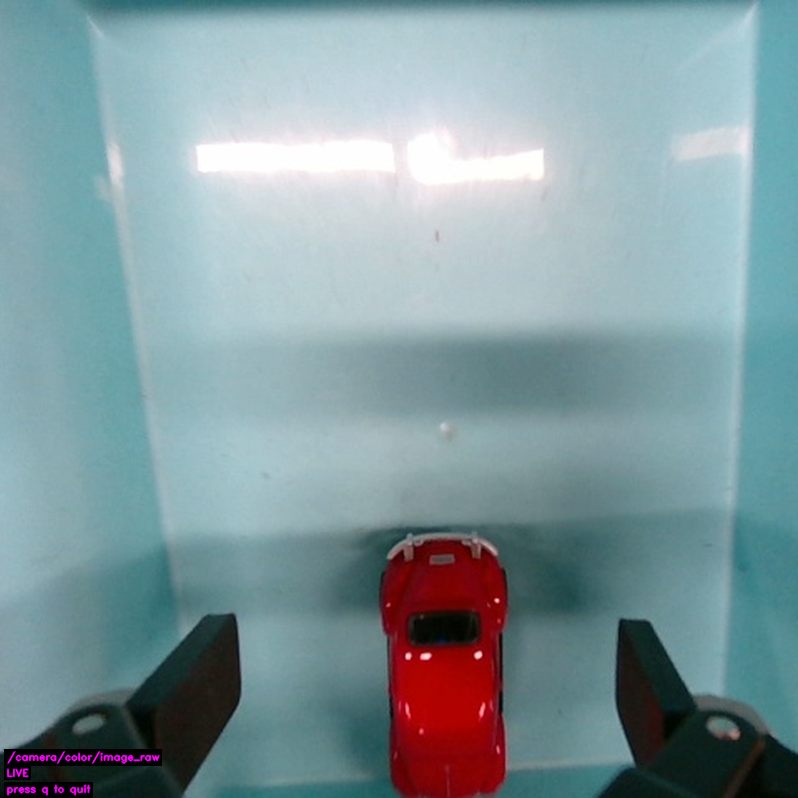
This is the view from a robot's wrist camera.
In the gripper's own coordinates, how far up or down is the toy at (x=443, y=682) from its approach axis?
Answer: down 3.3 cm
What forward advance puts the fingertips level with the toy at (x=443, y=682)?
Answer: about 3.5 cm
